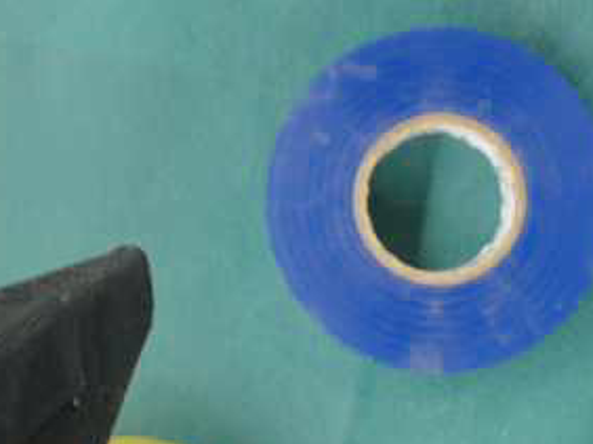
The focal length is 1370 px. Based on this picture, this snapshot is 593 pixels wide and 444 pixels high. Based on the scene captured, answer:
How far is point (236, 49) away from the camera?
0.968 ft

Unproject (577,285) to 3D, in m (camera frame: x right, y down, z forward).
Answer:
(0.058, 0.013, 0.280)

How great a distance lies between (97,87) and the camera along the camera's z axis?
0.971ft

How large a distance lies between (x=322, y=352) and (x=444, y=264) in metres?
0.03

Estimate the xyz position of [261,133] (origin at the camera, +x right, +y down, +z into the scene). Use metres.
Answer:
(-0.007, -0.019, 0.296)

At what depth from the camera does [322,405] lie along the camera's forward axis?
299 mm

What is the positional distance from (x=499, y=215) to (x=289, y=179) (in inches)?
1.84

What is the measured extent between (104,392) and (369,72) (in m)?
0.15

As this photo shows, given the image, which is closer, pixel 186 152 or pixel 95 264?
pixel 95 264

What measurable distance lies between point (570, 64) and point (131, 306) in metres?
0.17

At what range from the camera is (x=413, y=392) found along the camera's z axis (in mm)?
298

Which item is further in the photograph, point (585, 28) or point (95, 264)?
point (585, 28)

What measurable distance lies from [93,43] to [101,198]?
33mm

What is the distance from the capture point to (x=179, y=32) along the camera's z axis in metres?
0.29

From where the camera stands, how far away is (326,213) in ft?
0.92

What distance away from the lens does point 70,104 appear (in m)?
0.30

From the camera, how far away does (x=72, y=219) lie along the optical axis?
29.8 cm

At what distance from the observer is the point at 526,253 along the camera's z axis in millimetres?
281

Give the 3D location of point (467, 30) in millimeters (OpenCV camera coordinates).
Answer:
(35, -39, 279)

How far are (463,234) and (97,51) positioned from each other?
0.09 metres
